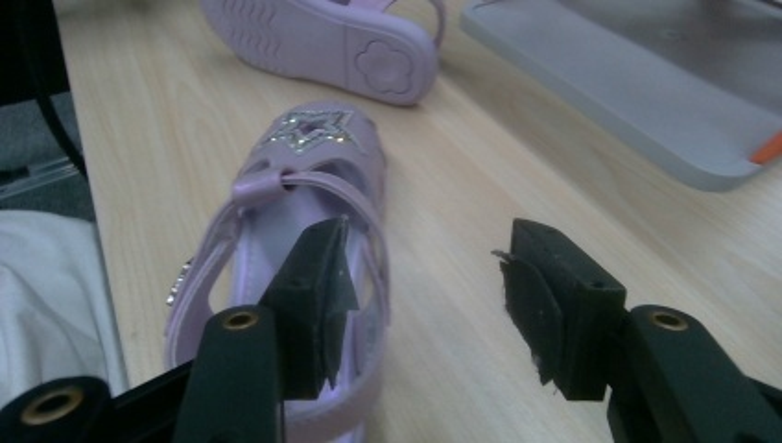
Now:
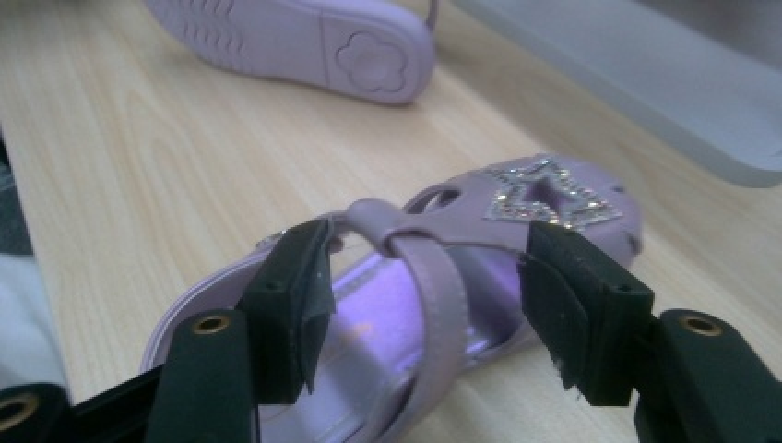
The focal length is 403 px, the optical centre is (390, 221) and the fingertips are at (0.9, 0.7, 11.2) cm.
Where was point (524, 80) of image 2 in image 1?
[517, 94]
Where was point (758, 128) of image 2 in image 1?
[716, 142]
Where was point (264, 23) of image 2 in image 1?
[298, 29]
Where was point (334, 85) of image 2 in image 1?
[352, 87]
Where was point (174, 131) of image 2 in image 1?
[214, 115]
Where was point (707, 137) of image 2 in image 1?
[669, 146]
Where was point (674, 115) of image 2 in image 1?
[643, 127]
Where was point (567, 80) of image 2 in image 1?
[555, 96]
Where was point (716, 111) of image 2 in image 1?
[681, 127]
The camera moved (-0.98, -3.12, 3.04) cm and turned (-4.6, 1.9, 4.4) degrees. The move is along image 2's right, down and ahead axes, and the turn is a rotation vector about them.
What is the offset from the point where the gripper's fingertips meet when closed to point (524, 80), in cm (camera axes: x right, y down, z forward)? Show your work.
Match in image 1: (517, 94)
Lens distortion: small
Corrected for the turn = (517, 94) rotated by (4.6, -1.9, -4.4) degrees = (495, 50)
Disparity in y = 50 - 80 = -30 px
Pixels from centre = 50 - 221 = -171 px
Depth = (focal length * move down - pixels from centre * move ahead) / disparity = (403 * (-3.12) - (-171) * 3.04) / (-30) = (-1257.36 - (-519.84)) / (-30) = -737.52 / (-30) = 24.6 cm
Right of the camera = (x - centre x) * depth / focal length = (524 - 390) * 24.6 / 403 = 8.2 cm
Down from the camera = (y - centre y) * depth / focal length = (80 - 221) * 24.6 / 403 = -8.6 cm
Offset = (right, down, depth) - fingertips = (8.2, -8.6, 24.6) - (0.9, 0.7, 11.2) = (7.3, -9.3, 13.4) cm
If I closed now, would that point be between the fingertips? no
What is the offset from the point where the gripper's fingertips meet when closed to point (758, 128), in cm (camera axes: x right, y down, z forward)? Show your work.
Match in image 1: (716, 142)
Lens distortion: small
Corrected for the turn = (716, 142) rotated by (4.6, -1.9, -4.4) degrees = (693, 86)
Disparity in x = 693 - 758 = -65 px
Pixels from centre = 693 - 390 = 303 px
Depth = (focal length * move right - pixels from centre * move ahead) / disparity = (403 * (-0.98) - 303 * 3.04) / (-65) = (-394.94 - 921.12) / (-65) = -1316.06 / (-65) = 20.2 cm
Right of the camera: about 18.7 cm
Down from the camera: about -4.7 cm
Offset = (right, down, depth) - fingertips = (18.7, -4.7, 20.2) - (0.9, 0.7, 11.2) = (17.8, -5.4, 9.0) cm
If I closed now, would that point be between the fingertips? no
